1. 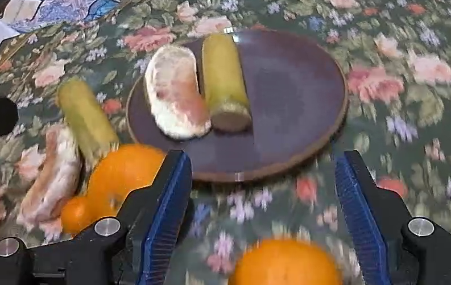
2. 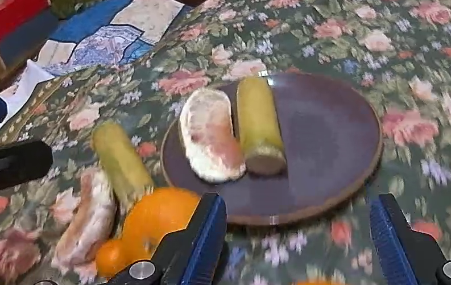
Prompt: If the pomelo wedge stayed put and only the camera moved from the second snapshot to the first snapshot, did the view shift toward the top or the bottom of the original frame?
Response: The bottom.

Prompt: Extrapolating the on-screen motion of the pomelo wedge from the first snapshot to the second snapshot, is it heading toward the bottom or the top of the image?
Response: The bottom.

